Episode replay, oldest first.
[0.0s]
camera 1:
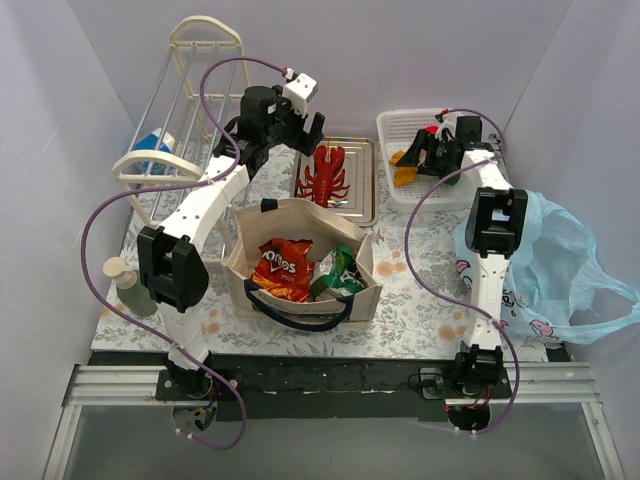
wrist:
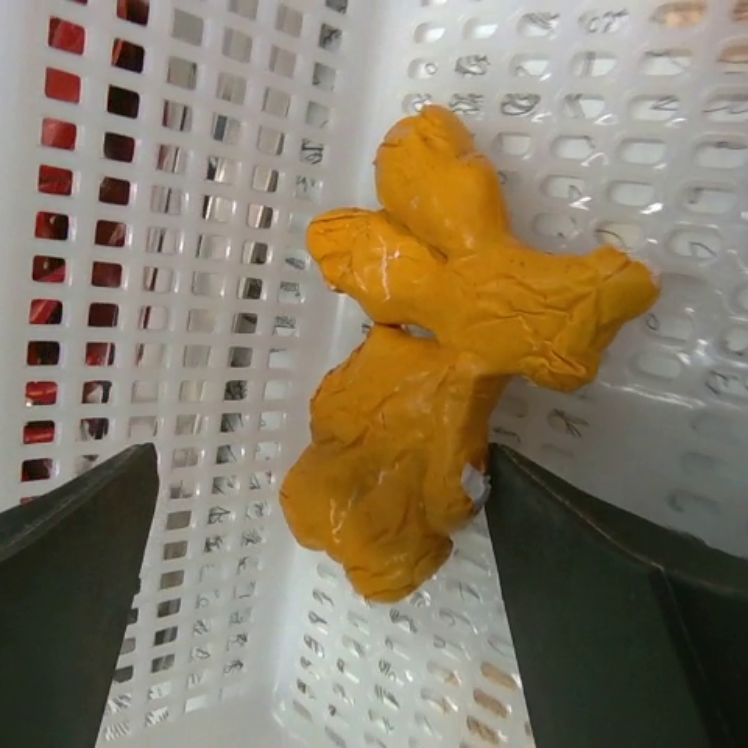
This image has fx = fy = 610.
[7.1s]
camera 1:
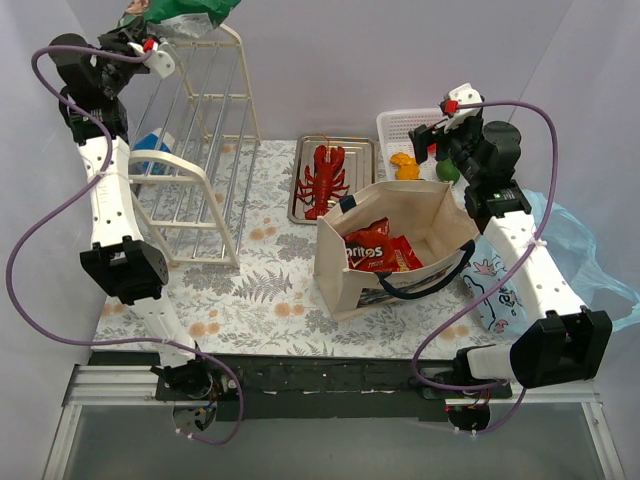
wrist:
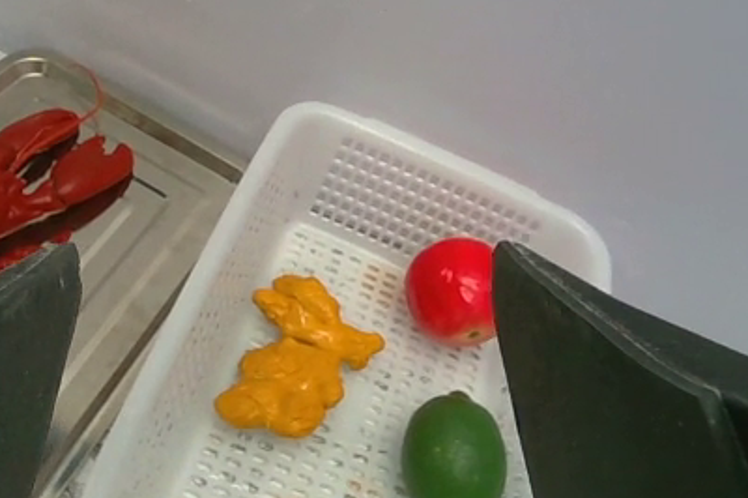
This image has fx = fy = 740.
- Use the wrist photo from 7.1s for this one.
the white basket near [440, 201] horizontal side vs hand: right
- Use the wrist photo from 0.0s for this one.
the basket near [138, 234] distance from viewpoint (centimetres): 15.7
